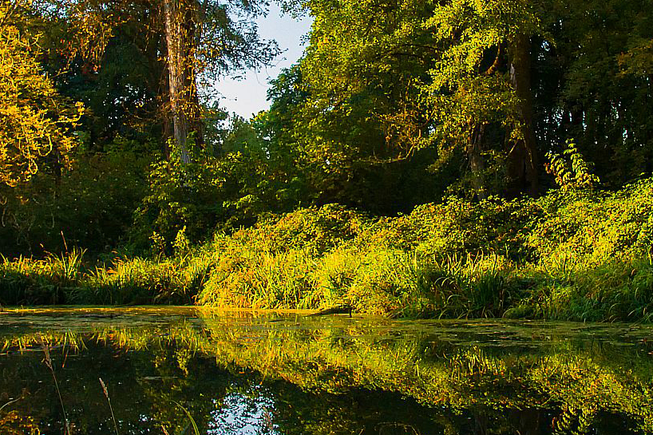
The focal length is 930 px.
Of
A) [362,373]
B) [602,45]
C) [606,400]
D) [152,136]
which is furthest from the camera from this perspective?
[152,136]

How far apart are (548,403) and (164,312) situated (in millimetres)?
8199

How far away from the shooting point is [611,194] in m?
15.0

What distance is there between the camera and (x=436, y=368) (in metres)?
7.17

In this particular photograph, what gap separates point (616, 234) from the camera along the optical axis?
12344 millimetres

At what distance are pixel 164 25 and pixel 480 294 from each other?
13.0 meters

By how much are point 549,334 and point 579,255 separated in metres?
3.44

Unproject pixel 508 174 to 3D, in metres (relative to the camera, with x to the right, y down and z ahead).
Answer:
(3.64, -0.86, 18.39)

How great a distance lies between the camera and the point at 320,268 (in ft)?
46.5

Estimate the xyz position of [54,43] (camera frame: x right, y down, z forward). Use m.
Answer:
(-6.29, -4.08, 22.01)

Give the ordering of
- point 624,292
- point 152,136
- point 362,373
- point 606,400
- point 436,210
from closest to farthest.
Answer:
point 606,400
point 362,373
point 624,292
point 436,210
point 152,136

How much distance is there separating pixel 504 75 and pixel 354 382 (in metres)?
13.3

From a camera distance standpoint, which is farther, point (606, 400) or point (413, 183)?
point (413, 183)

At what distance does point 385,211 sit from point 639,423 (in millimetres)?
14605

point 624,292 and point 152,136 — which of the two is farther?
point 152,136

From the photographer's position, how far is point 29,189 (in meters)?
18.3

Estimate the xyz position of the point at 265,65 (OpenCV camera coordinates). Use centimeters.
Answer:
(-164, -417, 2534)

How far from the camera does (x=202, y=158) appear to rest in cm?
1890

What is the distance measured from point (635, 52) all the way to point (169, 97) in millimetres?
10247

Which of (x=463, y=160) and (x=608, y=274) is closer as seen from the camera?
(x=608, y=274)

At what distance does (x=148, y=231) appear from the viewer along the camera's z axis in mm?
18103

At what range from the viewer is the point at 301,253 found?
594 inches

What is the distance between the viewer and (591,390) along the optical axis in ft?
19.2
